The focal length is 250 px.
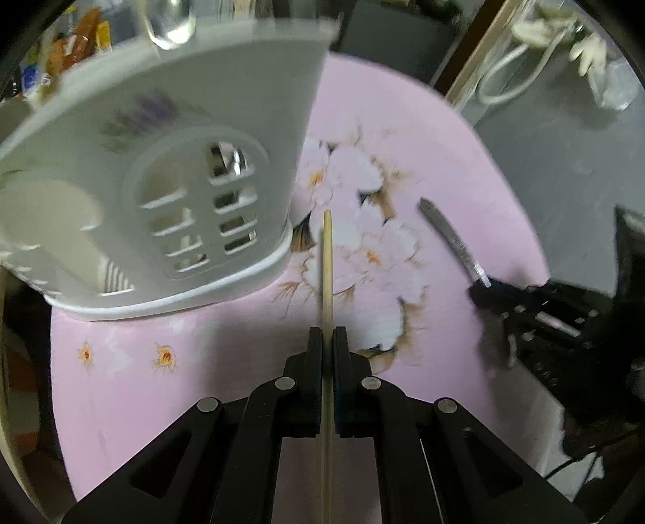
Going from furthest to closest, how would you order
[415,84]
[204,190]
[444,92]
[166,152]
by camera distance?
1. [444,92]
2. [415,84]
3. [204,190]
4. [166,152]

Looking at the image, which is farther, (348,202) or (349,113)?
(349,113)

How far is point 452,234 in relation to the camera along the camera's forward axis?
0.633 feet

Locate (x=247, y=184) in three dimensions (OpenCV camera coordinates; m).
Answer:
(-0.025, -0.029, 0.076)

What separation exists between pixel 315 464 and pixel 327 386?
0.07m

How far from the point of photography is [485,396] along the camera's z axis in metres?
0.15

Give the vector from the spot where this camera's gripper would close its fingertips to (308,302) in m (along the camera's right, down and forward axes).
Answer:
(-0.010, -0.016, 0.021)

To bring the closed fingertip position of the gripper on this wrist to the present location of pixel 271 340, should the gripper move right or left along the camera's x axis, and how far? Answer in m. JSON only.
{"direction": "left", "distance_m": 0.030}

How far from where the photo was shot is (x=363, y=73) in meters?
0.29

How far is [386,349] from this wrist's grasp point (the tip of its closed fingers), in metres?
0.05

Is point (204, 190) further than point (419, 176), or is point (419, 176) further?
point (419, 176)

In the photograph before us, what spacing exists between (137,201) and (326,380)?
10.1 centimetres

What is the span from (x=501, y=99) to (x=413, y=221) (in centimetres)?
76.7

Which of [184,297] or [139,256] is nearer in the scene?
[139,256]

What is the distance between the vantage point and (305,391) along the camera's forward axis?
75mm

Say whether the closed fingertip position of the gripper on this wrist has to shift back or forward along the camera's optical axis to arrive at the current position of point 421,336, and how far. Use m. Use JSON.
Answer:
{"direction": "forward", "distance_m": 0.030}

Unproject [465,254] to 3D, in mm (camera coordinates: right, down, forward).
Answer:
(122, -15, 189)

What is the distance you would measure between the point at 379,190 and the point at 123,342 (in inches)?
8.86

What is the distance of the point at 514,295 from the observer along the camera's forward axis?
0.499ft

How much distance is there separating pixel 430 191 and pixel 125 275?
0.799ft

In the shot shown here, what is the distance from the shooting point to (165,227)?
71mm

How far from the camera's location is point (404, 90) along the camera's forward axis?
29.6 cm

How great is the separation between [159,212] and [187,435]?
0.07m

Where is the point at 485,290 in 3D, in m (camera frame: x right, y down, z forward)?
(0.130, 0.015, 0.169)

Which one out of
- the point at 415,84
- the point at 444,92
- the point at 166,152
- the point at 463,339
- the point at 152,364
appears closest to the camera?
the point at 166,152

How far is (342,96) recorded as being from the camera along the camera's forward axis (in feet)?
0.80

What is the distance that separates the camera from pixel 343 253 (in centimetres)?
16.9
